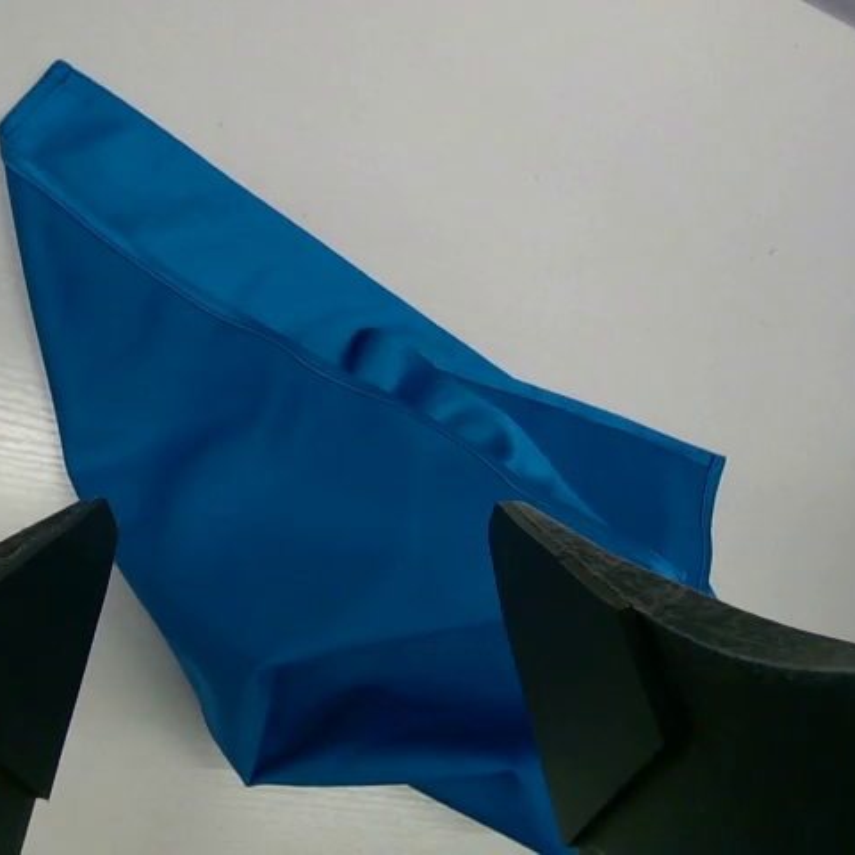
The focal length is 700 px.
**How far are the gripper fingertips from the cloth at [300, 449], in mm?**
185 mm.

